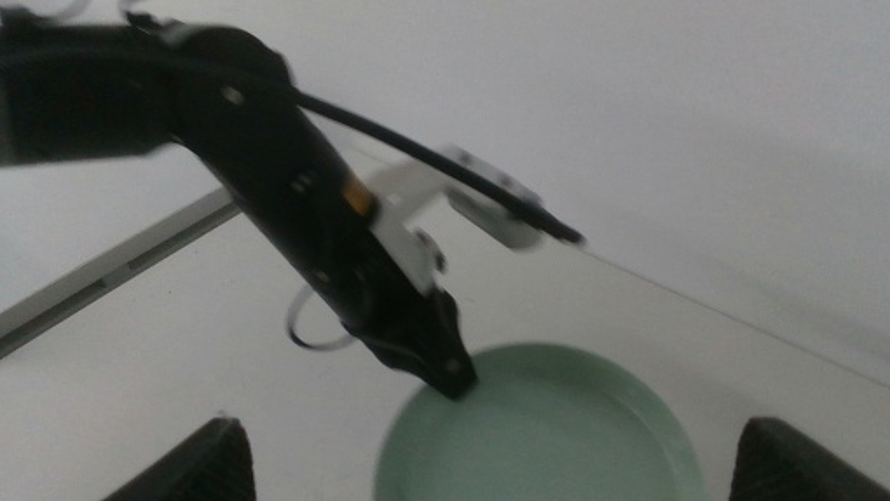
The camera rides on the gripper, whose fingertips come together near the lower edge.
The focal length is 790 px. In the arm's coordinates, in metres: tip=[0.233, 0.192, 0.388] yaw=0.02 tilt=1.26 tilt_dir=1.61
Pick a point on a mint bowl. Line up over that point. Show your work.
Mint bowl: at (547, 470)
Where the gripper would land: below the image
Error right in the image ≈ 0.032 m
Error up in the image ≈ 0.225 m
Image right, in the arm's axes = (cos(yaw), sin(yaw)) = (cos(0.02), sin(0.02)) = (1.000, 0.020)
Image up, in the arm's axes = (-sin(yaw), cos(yaw)) = (-0.020, 1.000)
Move = error right × image right + error up × image up = 0.032 × (1.000, 0.020) + 0.225 × (-0.020, 1.000) = (0.028, 0.226) m
Goal = tip + move = (0.233, 0.192) + (0.028, 0.226) = (0.261, 0.418) m
Length of the move = √(0.028² + 0.226²) = 0.228 m
Lined up before the move (within 0.02 m)? 0.228 ≥ 0.02, so no
